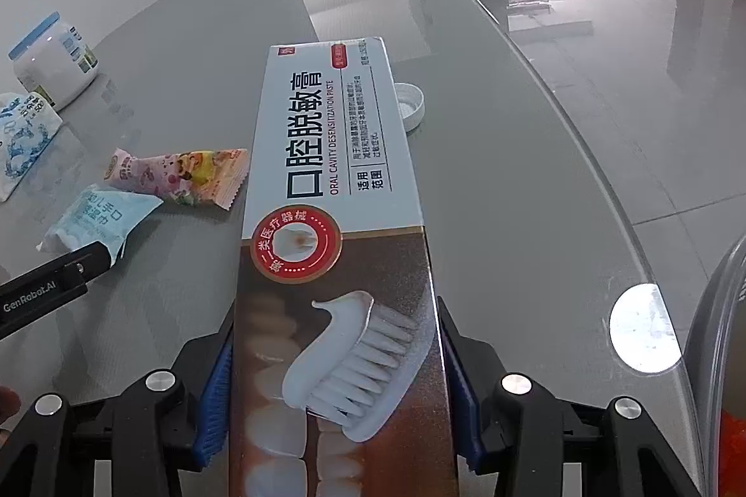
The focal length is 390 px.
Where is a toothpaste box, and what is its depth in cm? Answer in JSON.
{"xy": [344, 494], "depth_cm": 7.2}
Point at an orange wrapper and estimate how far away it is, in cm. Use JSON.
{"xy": [199, 177], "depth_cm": 23.0}
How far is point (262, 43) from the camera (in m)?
0.385
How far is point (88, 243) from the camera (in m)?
0.207
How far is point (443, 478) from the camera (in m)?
0.072
